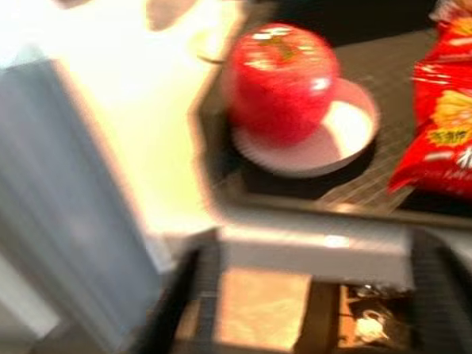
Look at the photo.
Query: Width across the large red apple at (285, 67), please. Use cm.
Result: Approx. 7.7 centimeters.
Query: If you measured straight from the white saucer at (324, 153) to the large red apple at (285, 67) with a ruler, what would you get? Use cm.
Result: Approx. 6.7 centimeters.
